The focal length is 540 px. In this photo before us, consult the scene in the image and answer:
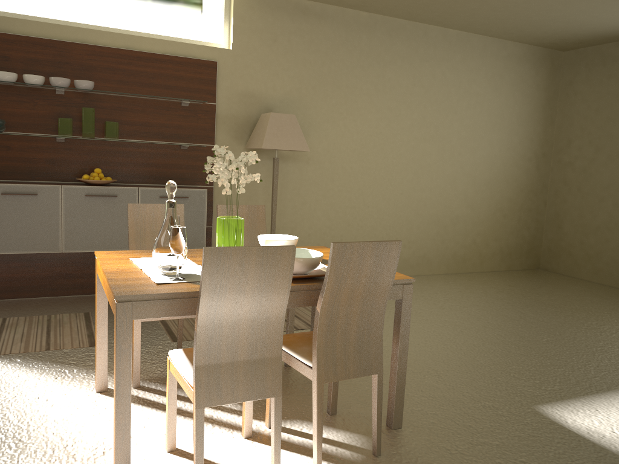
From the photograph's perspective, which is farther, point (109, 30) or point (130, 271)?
point (109, 30)

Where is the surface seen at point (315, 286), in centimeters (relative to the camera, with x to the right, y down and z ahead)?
(3, 25, 242)

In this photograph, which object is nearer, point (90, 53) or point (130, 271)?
point (130, 271)

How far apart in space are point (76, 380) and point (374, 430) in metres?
1.78

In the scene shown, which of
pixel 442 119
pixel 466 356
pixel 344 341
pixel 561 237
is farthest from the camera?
pixel 561 237

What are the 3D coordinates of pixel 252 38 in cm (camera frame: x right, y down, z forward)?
(-57, -193, 536)

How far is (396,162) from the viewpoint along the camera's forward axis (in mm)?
6307

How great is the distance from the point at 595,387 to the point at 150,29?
4701mm

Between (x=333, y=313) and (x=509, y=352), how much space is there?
7.46 ft

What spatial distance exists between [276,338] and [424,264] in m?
4.82

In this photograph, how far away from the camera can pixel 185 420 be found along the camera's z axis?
273cm

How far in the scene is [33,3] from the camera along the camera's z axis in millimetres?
4604

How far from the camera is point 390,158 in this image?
20.6 ft

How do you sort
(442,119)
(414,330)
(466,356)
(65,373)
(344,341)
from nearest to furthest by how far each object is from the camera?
(344,341) → (65,373) → (466,356) → (414,330) → (442,119)

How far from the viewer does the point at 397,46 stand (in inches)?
240

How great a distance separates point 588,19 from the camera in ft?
18.7

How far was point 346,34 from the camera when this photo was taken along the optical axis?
5801 mm

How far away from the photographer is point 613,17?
557 cm

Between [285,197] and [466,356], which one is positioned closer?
[466,356]

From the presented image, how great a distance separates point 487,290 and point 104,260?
15.1ft

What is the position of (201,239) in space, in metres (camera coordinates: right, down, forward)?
(-1.01, 0.07, 5.02)

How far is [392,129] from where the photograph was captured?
6218 millimetres

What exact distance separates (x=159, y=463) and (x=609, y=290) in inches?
232
